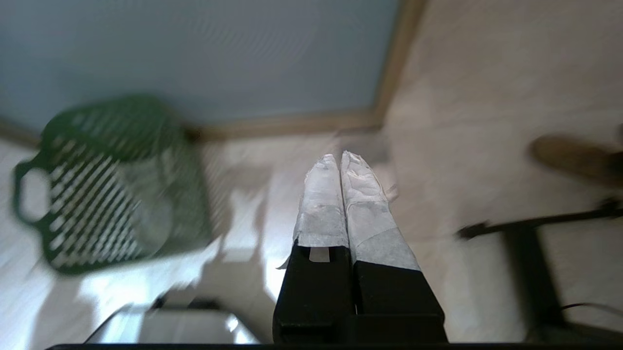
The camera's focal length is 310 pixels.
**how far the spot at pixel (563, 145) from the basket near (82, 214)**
The 3D distance between the spot at pixel (563, 145) and the basket near (82, 214) comes to 49.3 in.

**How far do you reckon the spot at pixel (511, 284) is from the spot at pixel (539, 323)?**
The spot at pixel (511, 284) and the spot at pixel (539, 323) sit about 4.3 in from each other.

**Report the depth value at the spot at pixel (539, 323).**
The spot at pixel (539, 323) is at a depth of 27.4 in.

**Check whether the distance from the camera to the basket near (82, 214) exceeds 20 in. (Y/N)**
Y

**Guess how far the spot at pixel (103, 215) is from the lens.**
From the lens, the spot at pixel (103, 215) is about 31.6 in away.

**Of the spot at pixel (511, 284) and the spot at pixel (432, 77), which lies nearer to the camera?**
Comparing the spot at pixel (511, 284) with the spot at pixel (432, 77), the nearer to the camera is the spot at pixel (511, 284).

